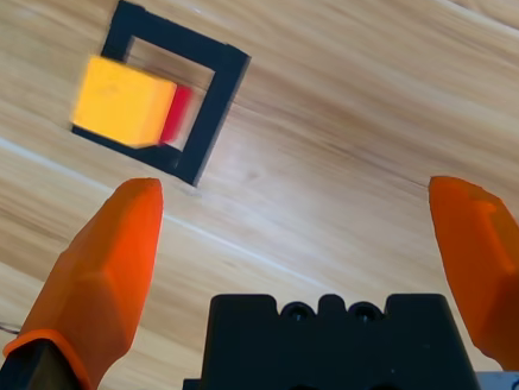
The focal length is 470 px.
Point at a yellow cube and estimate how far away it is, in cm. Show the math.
Position in the image: (125, 102)
Opposite edges: (81, 90), (166, 118)
Size in pixels = sqrt((166 - 81)^2 + (118 - 90)^2) = 89 px
Real size: about 5.1 cm
Depth = focal length * real size / size in pixels = 470 * 5.1 / 89 = 26.9 cm
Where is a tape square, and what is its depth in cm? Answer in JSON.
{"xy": [219, 99], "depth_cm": 33.2}
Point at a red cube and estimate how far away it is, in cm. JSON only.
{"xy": [178, 114], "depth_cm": 31.8}
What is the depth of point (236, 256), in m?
0.34
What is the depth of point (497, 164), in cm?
32.4
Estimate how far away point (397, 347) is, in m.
0.07
